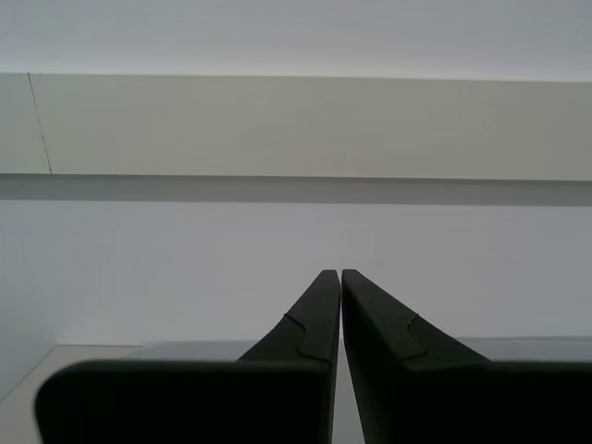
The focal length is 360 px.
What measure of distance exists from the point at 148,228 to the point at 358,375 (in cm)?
45.1

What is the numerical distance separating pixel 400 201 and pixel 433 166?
7.0cm

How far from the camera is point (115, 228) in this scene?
476 mm

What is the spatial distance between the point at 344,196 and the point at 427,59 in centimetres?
18.2

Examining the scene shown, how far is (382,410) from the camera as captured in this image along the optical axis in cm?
6.6

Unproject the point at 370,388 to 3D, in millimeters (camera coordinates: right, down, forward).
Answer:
(14, 33, 73)

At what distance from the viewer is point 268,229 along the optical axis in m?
0.48

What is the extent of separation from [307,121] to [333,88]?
0.141 feet

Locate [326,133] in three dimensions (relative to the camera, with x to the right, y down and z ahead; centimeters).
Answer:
(2.5, -9.9, 39.4)

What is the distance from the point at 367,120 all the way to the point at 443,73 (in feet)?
0.35

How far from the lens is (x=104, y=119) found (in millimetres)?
386

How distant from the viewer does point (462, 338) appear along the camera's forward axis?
0.54m

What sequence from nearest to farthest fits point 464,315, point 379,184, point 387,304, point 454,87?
point 387,304 < point 454,87 < point 379,184 < point 464,315

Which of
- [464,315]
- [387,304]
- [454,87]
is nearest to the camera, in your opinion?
[387,304]

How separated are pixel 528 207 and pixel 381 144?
229 millimetres

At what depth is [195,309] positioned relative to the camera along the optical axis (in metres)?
0.52

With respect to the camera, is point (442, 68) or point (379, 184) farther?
point (379, 184)

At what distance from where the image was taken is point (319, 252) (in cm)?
49.1

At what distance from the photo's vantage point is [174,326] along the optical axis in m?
0.53

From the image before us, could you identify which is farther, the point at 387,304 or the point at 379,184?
the point at 379,184

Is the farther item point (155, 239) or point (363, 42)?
point (155, 239)

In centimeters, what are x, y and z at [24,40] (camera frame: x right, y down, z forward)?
(-30.0, -19.9, 38.9)

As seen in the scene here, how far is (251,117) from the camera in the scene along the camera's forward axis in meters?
0.39
